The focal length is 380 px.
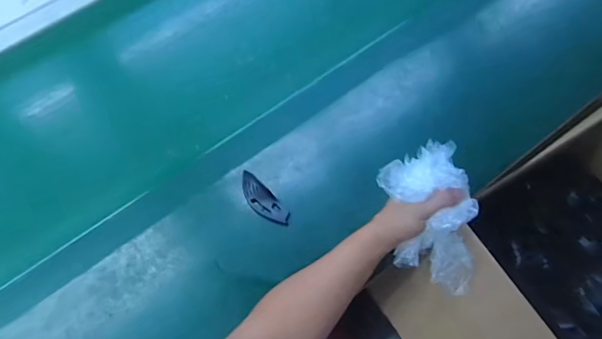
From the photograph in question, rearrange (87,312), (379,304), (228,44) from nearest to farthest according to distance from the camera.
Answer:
(87,312)
(379,304)
(228,44)

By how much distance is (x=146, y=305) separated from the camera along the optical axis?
524 mm

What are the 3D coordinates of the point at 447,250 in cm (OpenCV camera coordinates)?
(19.2, 10.6, 50.2)

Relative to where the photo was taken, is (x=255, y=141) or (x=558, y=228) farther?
(x=558, y=228)

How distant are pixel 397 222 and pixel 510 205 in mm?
347

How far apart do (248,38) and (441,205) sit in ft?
1.400

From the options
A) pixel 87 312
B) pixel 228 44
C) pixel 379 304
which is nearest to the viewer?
pixel 87 312

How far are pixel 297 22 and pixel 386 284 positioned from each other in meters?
0.468

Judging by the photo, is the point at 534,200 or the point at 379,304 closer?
the point at 379,304

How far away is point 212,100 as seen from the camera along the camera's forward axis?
2.086 ft

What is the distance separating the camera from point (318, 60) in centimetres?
64.8

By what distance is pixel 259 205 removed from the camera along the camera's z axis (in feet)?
1.836

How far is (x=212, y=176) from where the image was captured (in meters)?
0.584

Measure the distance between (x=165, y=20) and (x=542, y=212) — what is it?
790 mm

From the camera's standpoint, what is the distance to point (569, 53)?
0.641 m

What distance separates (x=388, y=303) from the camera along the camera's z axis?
0.584 m

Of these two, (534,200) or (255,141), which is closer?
(255,141)

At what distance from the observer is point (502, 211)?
711 mm

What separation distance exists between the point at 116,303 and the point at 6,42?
0.519 meters

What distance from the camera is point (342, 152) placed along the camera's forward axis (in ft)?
1.978

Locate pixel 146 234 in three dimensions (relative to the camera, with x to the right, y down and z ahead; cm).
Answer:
(-22.4, 9.4, 55.7)

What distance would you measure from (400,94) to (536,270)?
416 mm

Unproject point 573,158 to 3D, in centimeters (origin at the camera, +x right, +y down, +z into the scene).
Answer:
(52.9, -2.0, 74.3)
